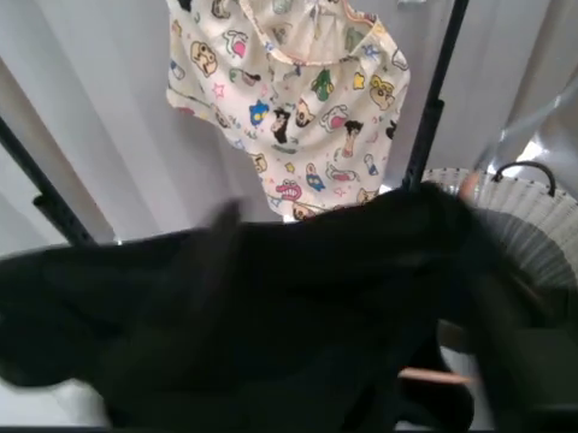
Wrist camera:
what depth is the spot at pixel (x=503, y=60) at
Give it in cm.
117.1 cm
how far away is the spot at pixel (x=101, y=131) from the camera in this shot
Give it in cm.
105.0 cm
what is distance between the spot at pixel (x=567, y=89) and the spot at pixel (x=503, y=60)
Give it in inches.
16.3 in
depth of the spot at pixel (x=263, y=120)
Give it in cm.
69.3 cm
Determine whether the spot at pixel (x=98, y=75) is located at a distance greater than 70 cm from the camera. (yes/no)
yes
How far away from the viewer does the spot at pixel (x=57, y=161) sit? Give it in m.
1.080 m
